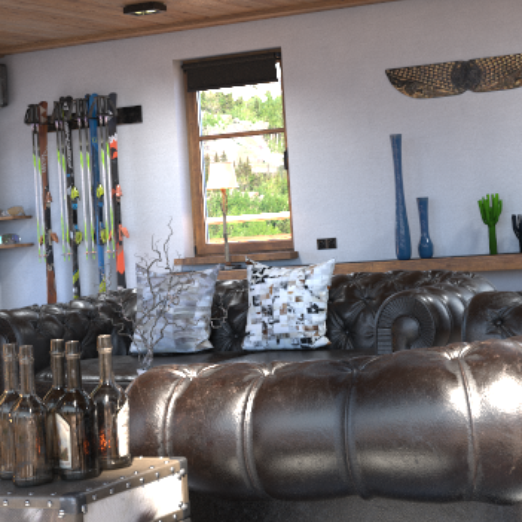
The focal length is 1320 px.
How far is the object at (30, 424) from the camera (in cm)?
275.4
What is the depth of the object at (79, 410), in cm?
278.9
